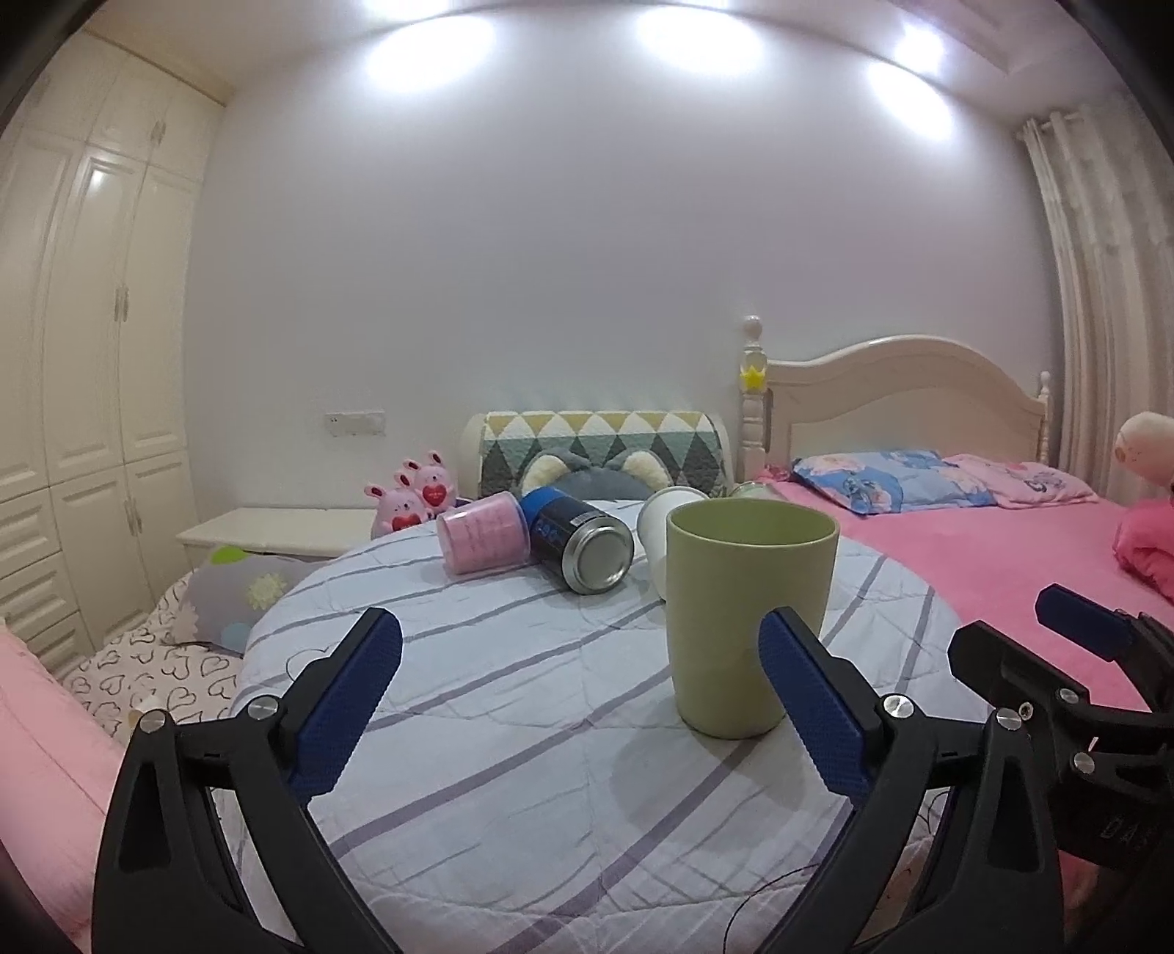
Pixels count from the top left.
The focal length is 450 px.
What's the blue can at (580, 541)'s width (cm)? 5.8 cm
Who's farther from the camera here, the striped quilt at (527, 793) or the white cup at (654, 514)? The white cup
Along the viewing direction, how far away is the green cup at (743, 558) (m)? 0.157 m
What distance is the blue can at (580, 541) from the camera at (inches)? 13.1 in
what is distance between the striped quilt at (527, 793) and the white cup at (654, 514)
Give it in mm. 248 mm
